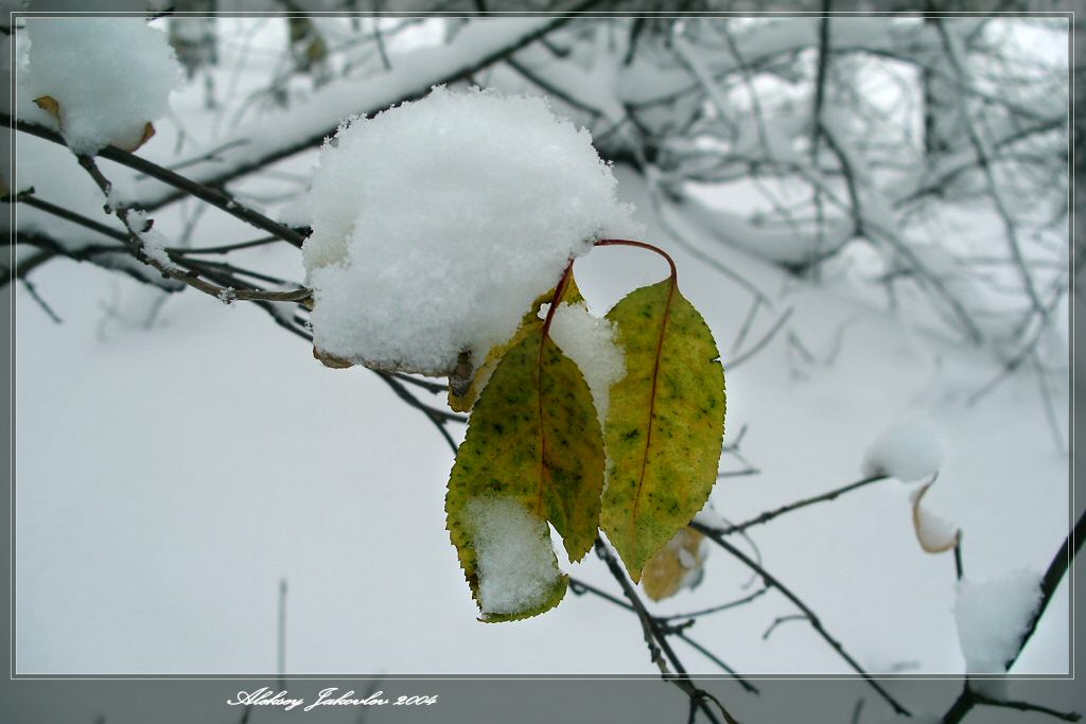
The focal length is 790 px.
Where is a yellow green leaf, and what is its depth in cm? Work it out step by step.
Pixel: (660, 422)
Edge pixels: (640, 579), (672, 277)
Apparent size = √((672 - 640)² + (579 - 277)²) = 304 px
Real size ≈ 7.2 cm
Depth = focal length · real size / apparent size = 790 · 7.2 / 304 = 18.7 cm
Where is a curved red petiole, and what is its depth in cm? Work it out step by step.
Pixel: (641, 246)
Edge pixels: (600, 239), (675, 263)
Apparent size = √((675 - 600)² + (263 - 239)²) = 79 px
Real size ≈ 1.8 cm
Depth = focal length · real size / apparent size = 790 · 1.8 / 79 = 18.0 cm
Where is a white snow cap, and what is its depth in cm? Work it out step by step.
Pixel: (450, 227)
Edge pixels: (313, 315), (590, 136)
Apparent size = √((590 - 313)² + (315 - 136)²) = 330 px
Real size ≈ 7.7 cm
Depth = focal length · real size / apparent size = 790 · 7.7 / 330 = 18.4 cm
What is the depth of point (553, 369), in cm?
17.4
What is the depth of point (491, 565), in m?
0.18
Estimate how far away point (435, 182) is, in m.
0.19
